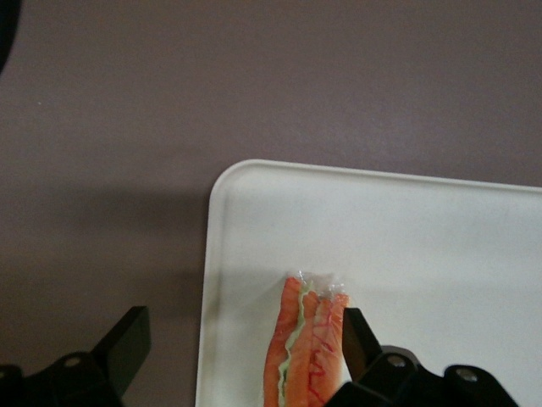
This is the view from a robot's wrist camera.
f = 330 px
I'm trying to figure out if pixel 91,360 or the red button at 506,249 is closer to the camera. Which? I don't see any red button in this image.
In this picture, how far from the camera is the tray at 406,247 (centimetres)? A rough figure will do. 26 cm
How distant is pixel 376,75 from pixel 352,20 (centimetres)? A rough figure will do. 4 cm
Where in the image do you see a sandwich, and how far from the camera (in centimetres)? 306,348, 20 cm
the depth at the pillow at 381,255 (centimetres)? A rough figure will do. I can't find the pillow in this picture.
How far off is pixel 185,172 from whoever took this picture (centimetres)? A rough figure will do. 25 cm
